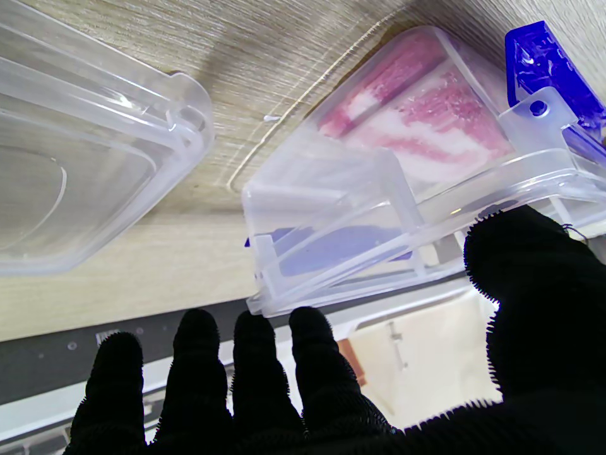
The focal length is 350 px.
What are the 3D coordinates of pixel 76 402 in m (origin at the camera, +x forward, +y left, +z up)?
(0.348, 0.240, -0.185)

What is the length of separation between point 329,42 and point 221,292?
36.9 centimetres

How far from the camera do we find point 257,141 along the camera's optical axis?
0.151m

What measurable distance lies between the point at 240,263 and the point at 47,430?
0.837ft

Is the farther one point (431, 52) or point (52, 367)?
point (52, 367)

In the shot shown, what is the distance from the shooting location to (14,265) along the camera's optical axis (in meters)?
0.187

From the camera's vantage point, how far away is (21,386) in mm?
326

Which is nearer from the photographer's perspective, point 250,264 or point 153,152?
point 153,152

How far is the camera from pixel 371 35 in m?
0.116

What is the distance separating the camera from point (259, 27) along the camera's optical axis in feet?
0.327

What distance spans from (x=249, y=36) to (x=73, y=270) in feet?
0.655

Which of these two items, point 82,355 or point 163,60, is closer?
point 163,60

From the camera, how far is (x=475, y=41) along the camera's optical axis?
0.444 feet

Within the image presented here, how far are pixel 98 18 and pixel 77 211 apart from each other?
0.103 metres

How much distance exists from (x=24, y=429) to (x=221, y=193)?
33.6 cm

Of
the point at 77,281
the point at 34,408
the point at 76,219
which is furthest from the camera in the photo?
the point at 34,408

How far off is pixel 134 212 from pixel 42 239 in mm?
51

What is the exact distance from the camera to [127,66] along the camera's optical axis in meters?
0.096

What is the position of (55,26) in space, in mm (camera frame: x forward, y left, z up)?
(80, 60, 49)

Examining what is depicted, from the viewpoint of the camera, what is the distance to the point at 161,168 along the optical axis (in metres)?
0.146

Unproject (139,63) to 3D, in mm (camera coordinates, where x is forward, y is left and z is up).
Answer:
(96, 47, 47)

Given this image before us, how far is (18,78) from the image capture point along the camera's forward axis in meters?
0.088

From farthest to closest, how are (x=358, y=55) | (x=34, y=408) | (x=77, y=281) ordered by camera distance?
1. (x=34, y=408)
2. (x=77, y=281)
3. (x=358, y=55)
